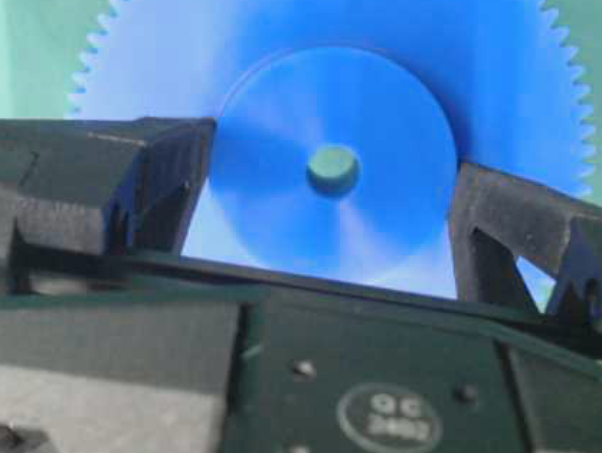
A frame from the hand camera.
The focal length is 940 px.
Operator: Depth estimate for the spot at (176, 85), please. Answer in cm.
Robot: approximately 18 centimetres
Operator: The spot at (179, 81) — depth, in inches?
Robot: approximately 7 inches
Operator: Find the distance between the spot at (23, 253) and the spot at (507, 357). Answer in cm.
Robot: approximately 6 centimetres
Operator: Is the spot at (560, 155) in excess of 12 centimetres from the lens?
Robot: yes
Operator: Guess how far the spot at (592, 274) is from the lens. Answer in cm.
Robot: approximately 12 centimetres
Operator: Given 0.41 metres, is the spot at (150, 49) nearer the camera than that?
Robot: yes
